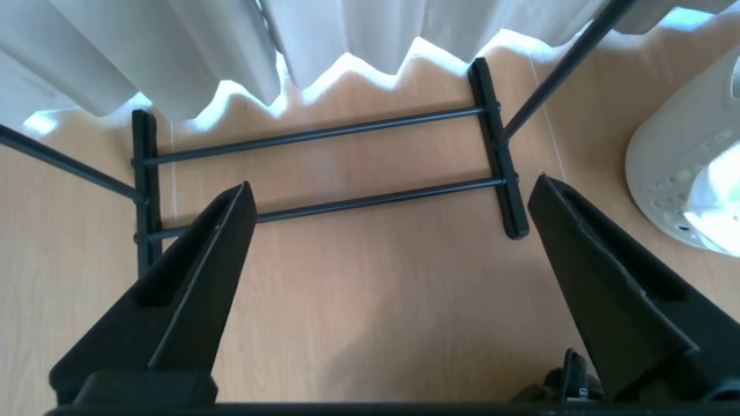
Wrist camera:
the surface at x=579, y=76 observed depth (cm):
86.1
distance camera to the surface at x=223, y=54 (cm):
70.5
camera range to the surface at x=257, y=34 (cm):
63.3
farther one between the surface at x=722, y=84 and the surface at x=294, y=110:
surface at x=294, y=110
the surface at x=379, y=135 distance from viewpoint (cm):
83.1
